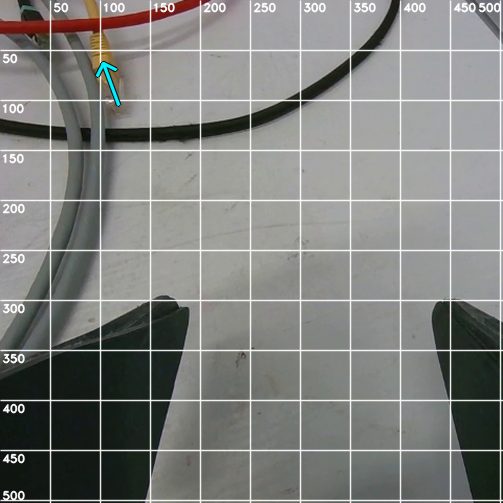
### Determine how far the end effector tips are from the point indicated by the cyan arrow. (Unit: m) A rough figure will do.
I estimate 0.18 meters.

